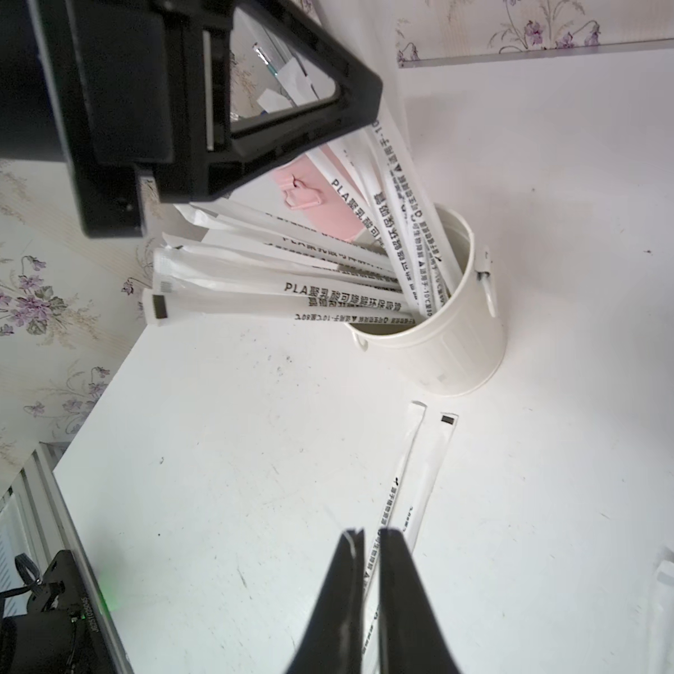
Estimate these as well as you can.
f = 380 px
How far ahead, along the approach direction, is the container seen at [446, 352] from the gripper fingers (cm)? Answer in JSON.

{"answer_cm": 15.1}

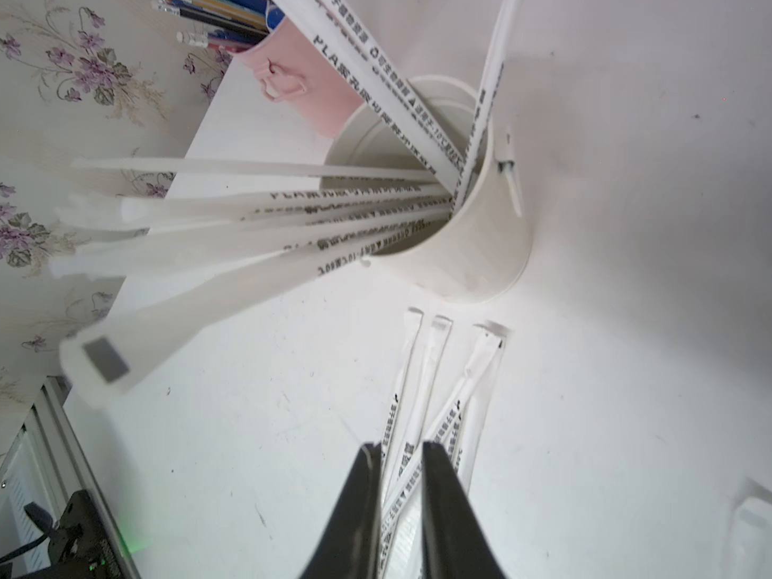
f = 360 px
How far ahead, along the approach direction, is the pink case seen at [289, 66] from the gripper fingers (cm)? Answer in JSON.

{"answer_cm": 26.1}

